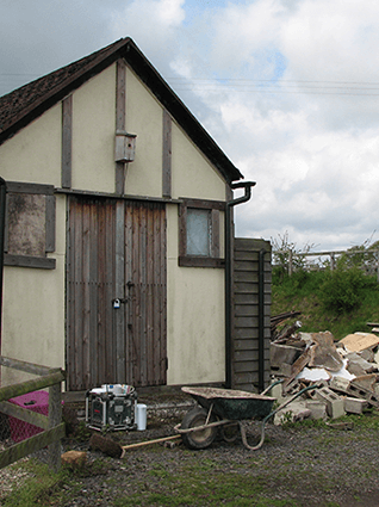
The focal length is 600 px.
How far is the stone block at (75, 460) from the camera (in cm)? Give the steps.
Endpoints: (61, 460), (87, 460)
Physical span ~ 25.2 cm
Span in the image = 87 - 61 = 26 px
Depth = focal length * physical span / span in the image = 600 * 25.2 / 26 = 581.5 cm
